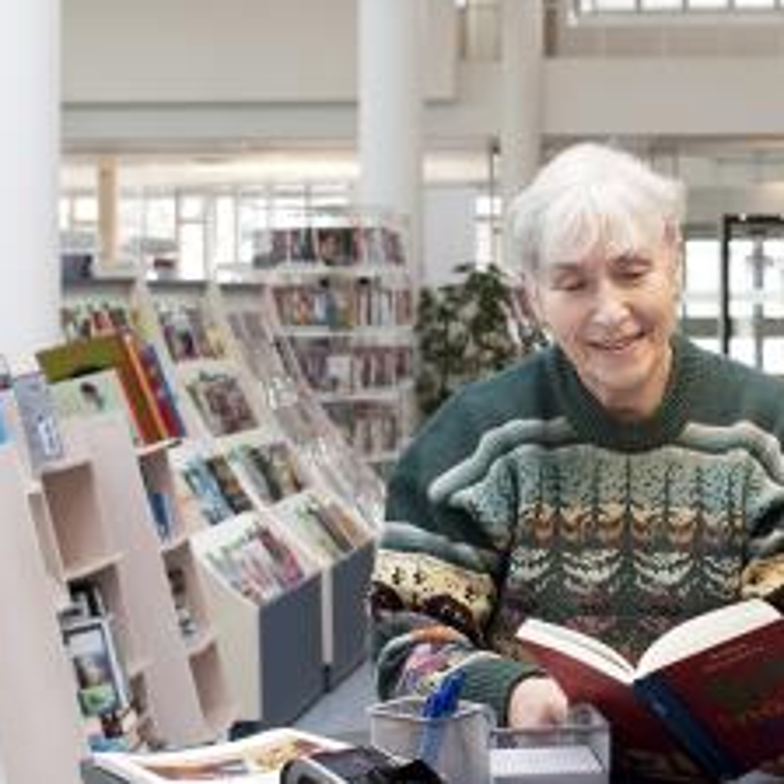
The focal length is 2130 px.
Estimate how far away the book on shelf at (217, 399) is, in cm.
881.2
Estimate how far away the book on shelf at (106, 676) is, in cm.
541.8
